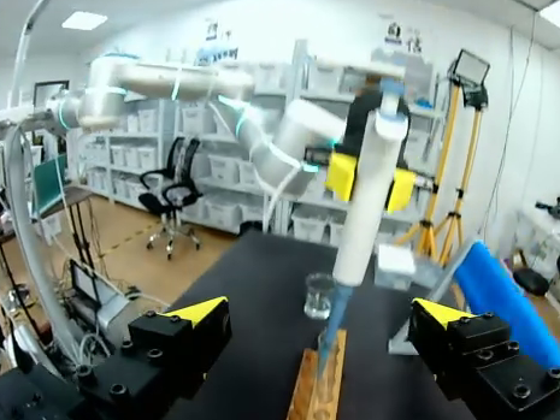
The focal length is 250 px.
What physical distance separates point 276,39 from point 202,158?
140.8cm

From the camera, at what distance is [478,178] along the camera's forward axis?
1.880m

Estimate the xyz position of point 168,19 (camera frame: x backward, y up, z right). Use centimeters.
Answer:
(-250.0, 254.6, -166.6)

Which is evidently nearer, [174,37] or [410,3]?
[410,3]

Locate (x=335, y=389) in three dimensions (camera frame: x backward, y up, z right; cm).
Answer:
(-27.2, -24.0, 6.4)

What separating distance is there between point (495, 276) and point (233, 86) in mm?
732

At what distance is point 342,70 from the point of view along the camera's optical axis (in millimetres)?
1661

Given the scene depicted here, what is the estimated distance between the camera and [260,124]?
53.6 cm

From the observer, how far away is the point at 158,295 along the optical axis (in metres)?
1.582

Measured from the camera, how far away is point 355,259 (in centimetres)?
16.7

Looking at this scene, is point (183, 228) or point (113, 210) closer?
point (183, 228)

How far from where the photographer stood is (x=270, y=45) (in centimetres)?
221.6

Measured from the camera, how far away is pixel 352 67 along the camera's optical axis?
169.1 centimetres

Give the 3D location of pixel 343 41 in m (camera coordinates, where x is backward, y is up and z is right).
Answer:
(-1.975, 1.609, 0.538)

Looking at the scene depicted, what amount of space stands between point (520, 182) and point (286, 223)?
2.473 metres

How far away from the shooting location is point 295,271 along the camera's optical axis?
0.694m

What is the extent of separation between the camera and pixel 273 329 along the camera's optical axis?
48.4cm

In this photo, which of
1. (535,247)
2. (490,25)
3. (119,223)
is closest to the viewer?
(490,25)

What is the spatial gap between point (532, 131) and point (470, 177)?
3.209 feet

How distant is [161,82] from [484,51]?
2710mm

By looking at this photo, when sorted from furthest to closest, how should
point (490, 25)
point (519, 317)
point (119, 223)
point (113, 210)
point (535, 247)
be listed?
point (113, 210) → point (119, 223) → point (535, 247) → point (490, 25) → point (519, 317)

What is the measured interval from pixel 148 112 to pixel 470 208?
3494mm

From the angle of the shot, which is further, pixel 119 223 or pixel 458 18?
pixel 119 223
